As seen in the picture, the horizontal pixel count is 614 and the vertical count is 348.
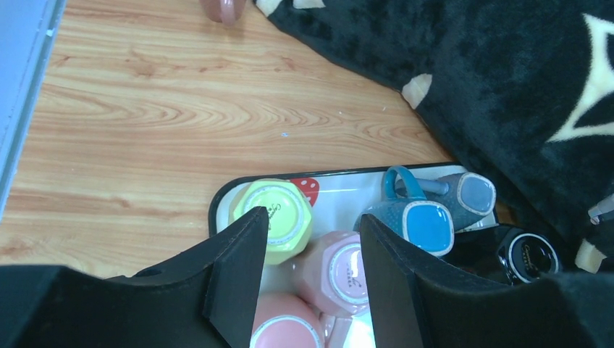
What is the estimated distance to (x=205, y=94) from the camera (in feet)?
1.29

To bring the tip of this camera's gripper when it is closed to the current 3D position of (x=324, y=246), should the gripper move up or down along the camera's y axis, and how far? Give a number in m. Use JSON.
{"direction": "down", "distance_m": 0.040}

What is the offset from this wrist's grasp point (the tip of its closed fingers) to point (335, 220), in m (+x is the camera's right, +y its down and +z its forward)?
(0.028, 0.033, 0.227)

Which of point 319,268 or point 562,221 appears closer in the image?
point 319,268

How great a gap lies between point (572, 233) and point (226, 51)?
0.47 meters

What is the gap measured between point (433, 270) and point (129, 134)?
384mm

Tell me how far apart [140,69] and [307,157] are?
0.774 feet

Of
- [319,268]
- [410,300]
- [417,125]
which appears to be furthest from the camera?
[417,125]

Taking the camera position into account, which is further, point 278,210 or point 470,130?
point 470,130

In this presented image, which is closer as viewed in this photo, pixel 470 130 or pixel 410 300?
pixel 410 300

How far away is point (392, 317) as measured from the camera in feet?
0.28

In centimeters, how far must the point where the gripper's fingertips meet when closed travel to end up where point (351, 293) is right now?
12.8

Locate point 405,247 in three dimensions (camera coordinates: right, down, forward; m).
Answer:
(0.028, 0.022, 0.096)

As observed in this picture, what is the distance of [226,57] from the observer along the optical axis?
0.41 m

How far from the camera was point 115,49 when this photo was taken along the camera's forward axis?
1.275ft

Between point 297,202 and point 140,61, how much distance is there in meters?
0.29

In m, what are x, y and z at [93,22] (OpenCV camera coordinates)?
(-0.279, -0.196, 0.393)

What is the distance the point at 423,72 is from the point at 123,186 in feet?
1.24

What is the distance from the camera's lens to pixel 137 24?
404 millimetres

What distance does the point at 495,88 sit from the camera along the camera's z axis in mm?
318

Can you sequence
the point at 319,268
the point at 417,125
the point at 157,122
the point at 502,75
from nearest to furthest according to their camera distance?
the point at 319,268 < the point at 502,75 < the point at 157,122 < the point at 417,125

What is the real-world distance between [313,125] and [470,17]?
0.678 feet

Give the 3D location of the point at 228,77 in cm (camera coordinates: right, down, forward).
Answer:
(-10.9, -12.9, 40.6)

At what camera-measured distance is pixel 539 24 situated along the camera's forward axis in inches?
11.15

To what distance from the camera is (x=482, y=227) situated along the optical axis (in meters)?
0.39

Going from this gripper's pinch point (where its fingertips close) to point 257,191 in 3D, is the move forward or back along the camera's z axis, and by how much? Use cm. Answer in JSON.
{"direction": "forward", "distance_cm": 10.6}

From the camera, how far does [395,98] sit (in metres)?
0.44
